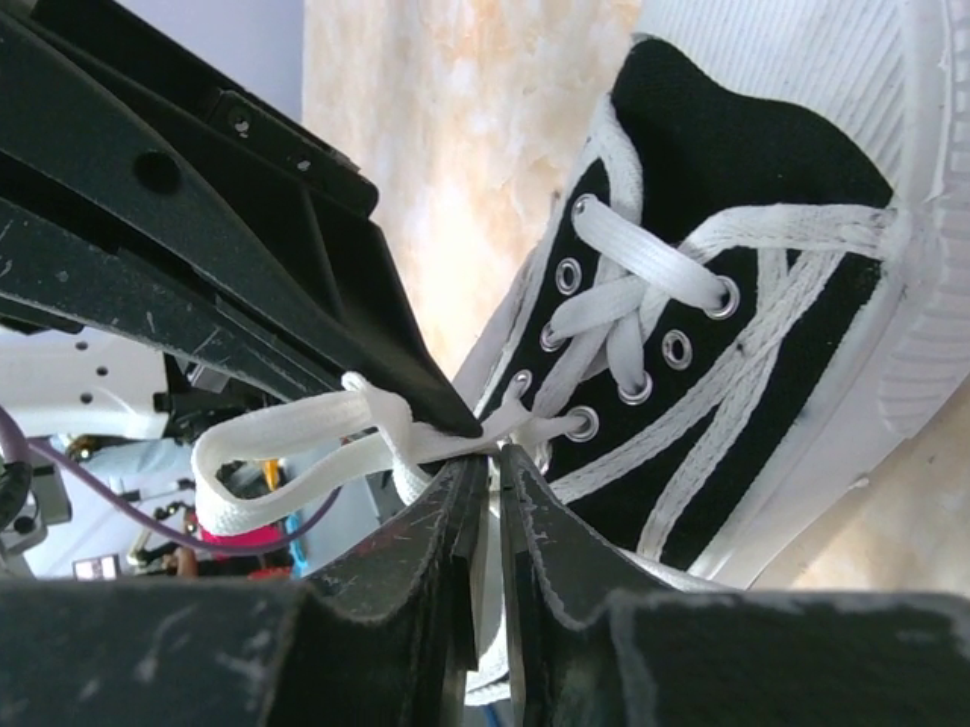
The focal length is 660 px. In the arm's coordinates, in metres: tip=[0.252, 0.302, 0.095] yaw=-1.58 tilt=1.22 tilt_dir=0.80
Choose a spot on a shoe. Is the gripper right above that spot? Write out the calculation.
Shoe: pixel (784, 264)
Spot straight below the gripper: (571, 445)
Offset right in the image ≈ 0.049 m
Offset up in the image ≈ 0.044 m
Image right, in the arm's axes = (cos(yaw), sin(yaw)) = (cos(-1.58), sin(-1.58)) = (-0.009, -1.000)
Image up, in the arm's axes = (-sin(yaw), cos(yaw)) = (1.000, -0.009)
Move = offset right * image right + offset up * image up = 0.049 * (-0.009, -1.000) + 0.044 * (1.000, -0.009) = (0.044, -0.049) m
Target = tip + move = (0.252, 0.302) + (0.044, -0.049) = (0.296, 0.253) m
Distance to move = sqrt(0.044^2 + (-0.049)^2) = 0.066 m
Lined up (within 0.02 m)? 0.066 >= 0.02, so no
